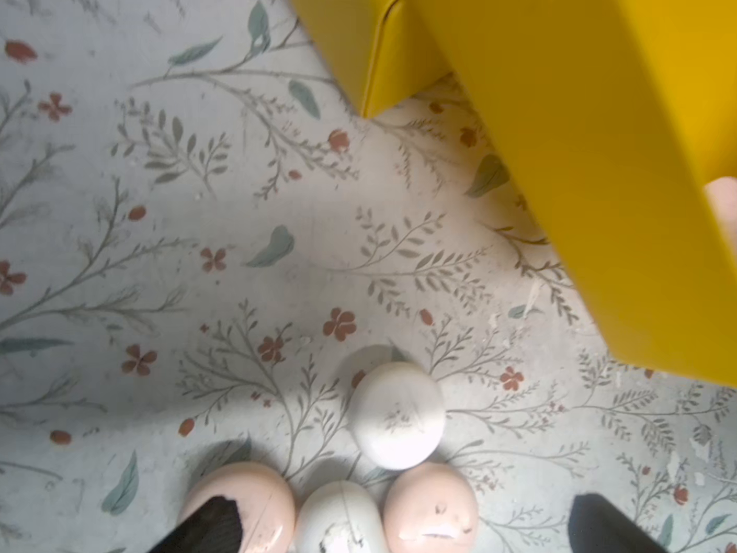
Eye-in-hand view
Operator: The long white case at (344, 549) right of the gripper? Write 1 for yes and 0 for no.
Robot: 0
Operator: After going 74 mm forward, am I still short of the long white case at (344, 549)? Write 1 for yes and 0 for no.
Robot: 0
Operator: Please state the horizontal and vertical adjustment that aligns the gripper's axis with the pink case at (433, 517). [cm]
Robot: right by 1.6 cm and down by 7.0 cm
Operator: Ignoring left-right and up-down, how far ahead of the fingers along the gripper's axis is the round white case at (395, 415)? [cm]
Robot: 6.7 cm
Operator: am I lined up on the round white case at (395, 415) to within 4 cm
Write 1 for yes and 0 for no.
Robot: 1
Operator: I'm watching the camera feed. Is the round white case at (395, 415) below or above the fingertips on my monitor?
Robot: above
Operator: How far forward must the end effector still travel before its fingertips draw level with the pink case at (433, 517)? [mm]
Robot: 47 mm
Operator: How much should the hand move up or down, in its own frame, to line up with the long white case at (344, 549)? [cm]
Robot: down by 6.9 cm
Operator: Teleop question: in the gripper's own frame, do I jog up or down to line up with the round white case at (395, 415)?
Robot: down
